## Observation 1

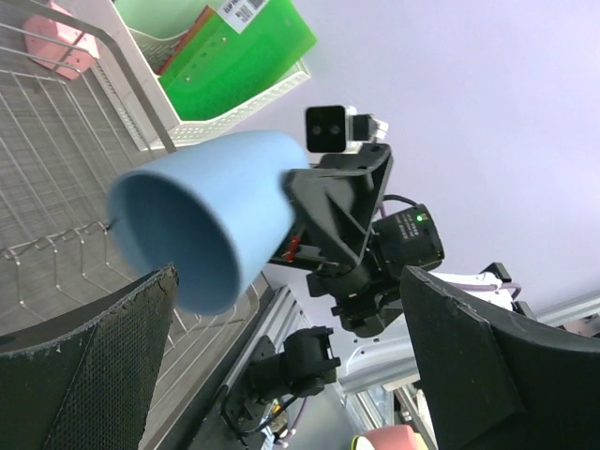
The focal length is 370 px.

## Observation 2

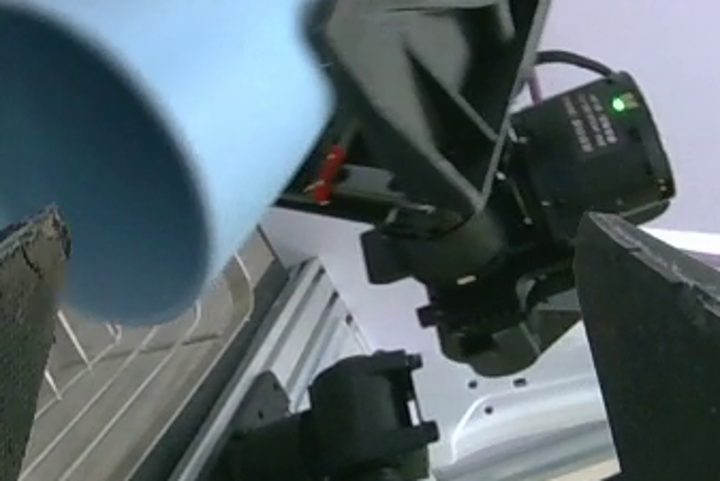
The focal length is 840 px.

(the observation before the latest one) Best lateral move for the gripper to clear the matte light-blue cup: right.
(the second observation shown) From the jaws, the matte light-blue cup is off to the left as seen in the photo.
